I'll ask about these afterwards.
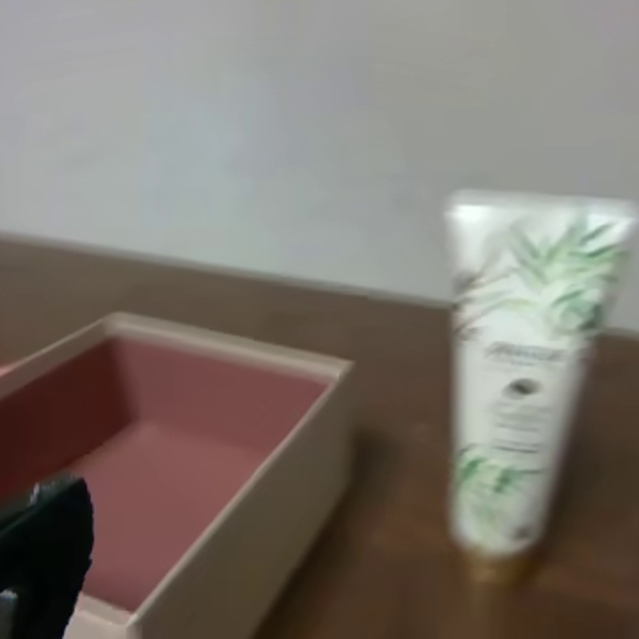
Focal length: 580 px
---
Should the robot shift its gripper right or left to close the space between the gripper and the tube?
right
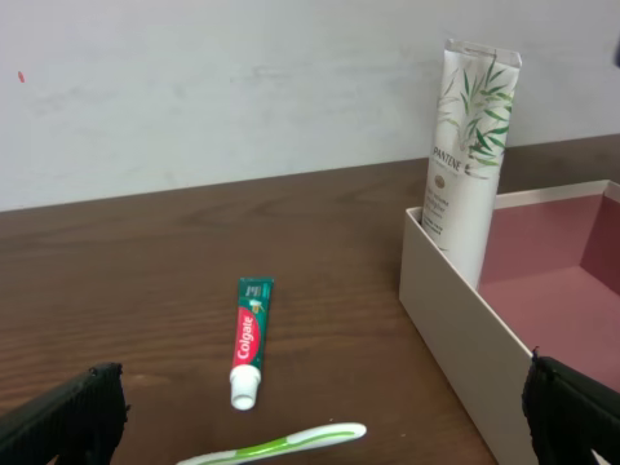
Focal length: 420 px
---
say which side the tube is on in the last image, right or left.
right
